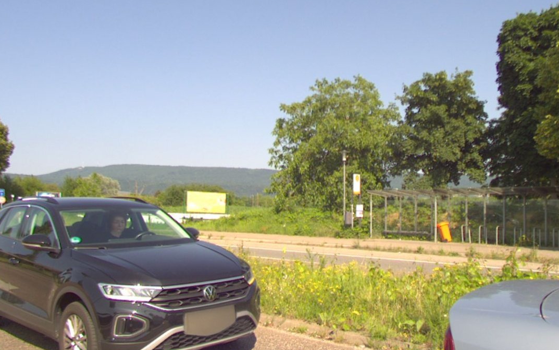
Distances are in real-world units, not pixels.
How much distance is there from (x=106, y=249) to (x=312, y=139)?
33.5m

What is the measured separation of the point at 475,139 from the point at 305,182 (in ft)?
36.1

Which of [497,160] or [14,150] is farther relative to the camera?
[14,150]

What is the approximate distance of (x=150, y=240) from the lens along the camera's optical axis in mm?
6546

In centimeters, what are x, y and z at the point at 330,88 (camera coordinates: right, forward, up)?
(331, 3345, 537)

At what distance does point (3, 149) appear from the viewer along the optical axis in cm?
7486

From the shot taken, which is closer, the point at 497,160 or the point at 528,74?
the point at 528,74

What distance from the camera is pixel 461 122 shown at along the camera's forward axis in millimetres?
31901

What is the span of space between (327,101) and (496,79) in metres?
11.3

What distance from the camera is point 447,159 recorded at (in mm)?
29656

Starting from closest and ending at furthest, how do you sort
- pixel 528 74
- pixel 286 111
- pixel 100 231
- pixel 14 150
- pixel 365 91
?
pixel 100 231 < pixel 528 74 < pixel 365 91 < pixel 286 111 < pixel 14 150

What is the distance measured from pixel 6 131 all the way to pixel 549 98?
71.4 metres

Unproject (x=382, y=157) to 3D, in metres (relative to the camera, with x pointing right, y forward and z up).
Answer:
(7.11, 35.40, 1.13)

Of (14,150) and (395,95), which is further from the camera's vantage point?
(14,150)

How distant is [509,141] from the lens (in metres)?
34.9

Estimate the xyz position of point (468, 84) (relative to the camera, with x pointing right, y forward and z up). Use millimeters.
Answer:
(12001, 32426, 5523)

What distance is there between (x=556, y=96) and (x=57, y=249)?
23.3 m

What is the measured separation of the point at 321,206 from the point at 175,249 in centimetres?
2954

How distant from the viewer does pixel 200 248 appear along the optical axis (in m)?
5.47

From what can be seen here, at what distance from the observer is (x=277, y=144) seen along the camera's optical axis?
3790cm

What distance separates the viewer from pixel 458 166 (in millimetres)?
31228

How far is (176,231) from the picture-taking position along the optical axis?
5.87 metres

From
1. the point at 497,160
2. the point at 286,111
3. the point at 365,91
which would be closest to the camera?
the point at 497,160
